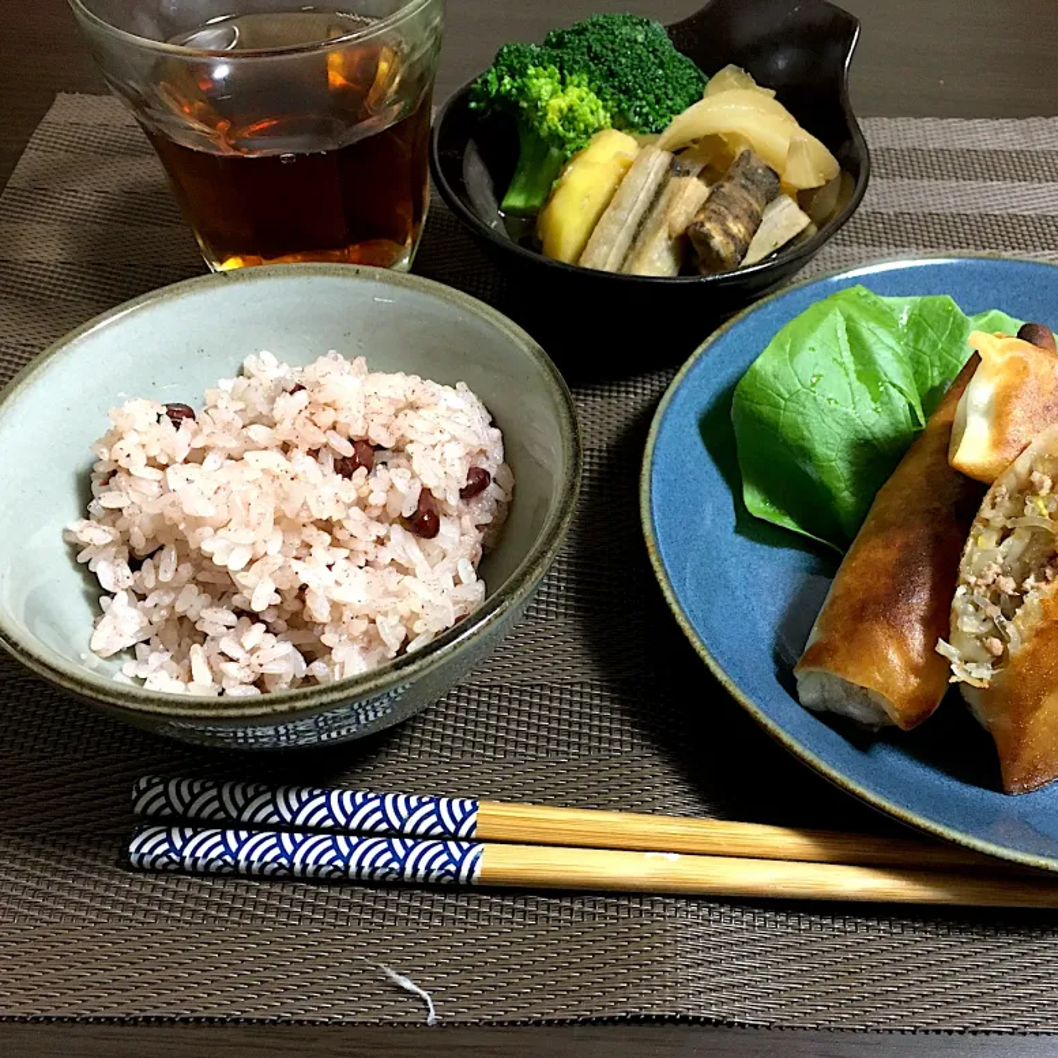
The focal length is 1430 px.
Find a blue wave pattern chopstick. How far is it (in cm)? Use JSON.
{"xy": [305, 857], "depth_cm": 26.3}
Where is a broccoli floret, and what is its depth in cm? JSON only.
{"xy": [584, 94], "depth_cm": 36.9}
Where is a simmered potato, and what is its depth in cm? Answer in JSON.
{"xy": [584, 194], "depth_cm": 35.8}
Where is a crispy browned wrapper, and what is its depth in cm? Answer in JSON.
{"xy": [902, 579], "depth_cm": 29.2}
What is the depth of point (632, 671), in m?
0.30
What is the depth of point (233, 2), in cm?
34.8
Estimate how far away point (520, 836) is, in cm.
26.7
